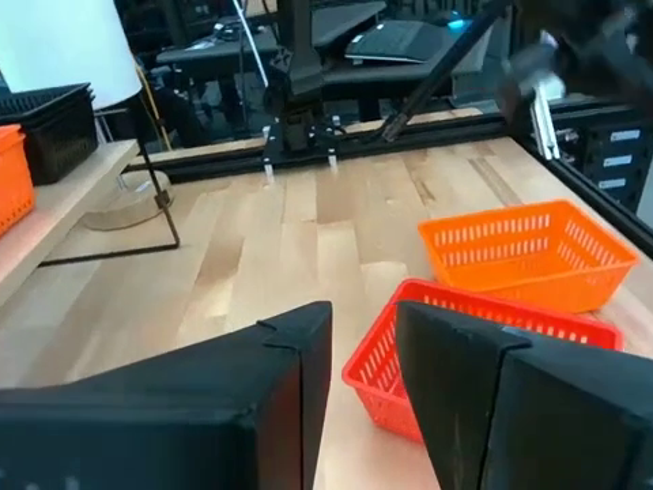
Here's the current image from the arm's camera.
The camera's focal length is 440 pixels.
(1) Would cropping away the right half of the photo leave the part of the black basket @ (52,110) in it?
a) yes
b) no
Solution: a
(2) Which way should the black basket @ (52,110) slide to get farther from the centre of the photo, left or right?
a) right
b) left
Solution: b
